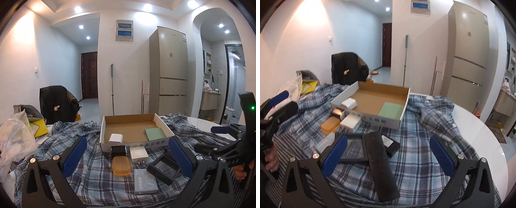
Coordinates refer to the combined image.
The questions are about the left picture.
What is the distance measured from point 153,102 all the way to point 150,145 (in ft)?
4.594

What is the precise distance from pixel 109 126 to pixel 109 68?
142.9 cm

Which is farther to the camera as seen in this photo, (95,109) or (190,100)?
(95,109)

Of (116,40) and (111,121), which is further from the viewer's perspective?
(116,40)

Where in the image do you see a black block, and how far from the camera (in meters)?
(118, 150), 0.248 meters

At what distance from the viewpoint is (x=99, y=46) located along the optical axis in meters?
1.452

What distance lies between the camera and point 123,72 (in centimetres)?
163.9

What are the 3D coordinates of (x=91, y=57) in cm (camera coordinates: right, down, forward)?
(-157.2, -223.5, 370.6)

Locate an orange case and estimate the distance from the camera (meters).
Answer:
(121, 163), 0.210 meters

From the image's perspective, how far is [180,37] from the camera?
107.4cm

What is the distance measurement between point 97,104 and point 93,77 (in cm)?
134.5

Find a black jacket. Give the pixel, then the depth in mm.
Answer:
[57, 102], 1143 mm

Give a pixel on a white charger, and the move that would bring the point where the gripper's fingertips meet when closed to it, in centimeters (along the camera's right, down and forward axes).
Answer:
(115, 138), offset (-3.8, 6.3, 17.1)

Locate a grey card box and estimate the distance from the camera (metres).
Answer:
(145,181), 0.160 metres

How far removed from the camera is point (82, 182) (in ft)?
0.485

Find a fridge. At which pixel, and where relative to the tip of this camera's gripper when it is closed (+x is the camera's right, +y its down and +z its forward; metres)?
[173,75], offset (0.654, -0.507, 1.131)

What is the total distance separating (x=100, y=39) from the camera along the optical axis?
1406 mm

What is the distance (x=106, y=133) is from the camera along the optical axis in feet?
1.209

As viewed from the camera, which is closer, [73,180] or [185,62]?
[73,180]

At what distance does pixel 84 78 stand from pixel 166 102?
12.483 feet

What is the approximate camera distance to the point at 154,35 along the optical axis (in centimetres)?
118.9

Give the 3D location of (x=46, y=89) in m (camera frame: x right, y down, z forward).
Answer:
(-1.170, -0.265, 1.024)

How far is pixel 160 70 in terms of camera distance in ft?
4.098
